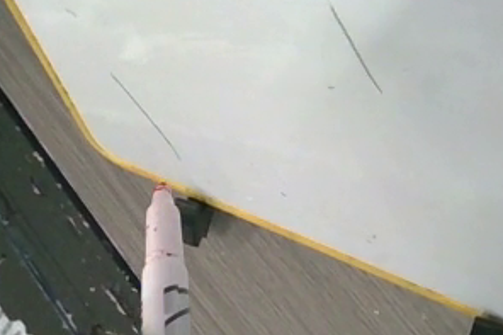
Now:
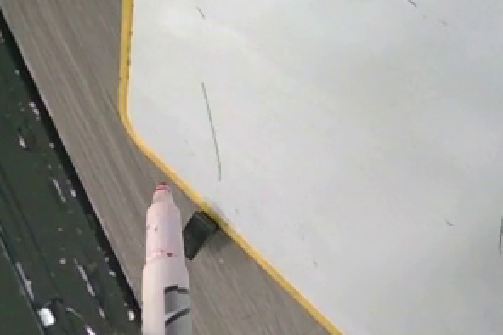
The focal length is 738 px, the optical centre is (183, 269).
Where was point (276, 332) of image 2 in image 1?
[286, 310]
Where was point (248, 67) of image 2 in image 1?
[142, 64]
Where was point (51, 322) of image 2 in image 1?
out of view
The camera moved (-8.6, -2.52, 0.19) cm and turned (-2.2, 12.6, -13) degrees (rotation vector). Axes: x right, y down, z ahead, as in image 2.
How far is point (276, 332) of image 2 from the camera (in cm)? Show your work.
In image 1: (286, 310)
Lens distortion: small
Corrected for the turn = (286, 310) rotated by (2.2, -12.6, 13) degrees = (116, 285)
Disparity in x = 116 - 276 = -160 px
Pixels from centre = 116 - 183 = -67 px
Depth = (focal length * move right - pixels from centre * move ahead) / disparity = (738 * (-8.6) - (-67) * 0.19) / (-160) = (-6346.8 - (-12.73)) / (-160) = -6334.07 / (-160) = 39.6 cm
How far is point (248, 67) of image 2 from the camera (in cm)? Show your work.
In image 1: (142, 64)
Lens distortion: small
Corrected for the turn = (142, 64) rotated by (2.2, -12.6, 13) degrees = (28, 4)
Disparity in x = 28 - 248 = -220 px
Pixels from centre = 28 - 183 = -155 px
Depth = (focal length * move right - pixels from centre * move ahead) / disparity = (738 * (-8.6) - (-155) * 0.19) / (-220) = (-6346.8 - (-29.45)) / (-220) = -6317.35 / (-220) = 28.7 cm
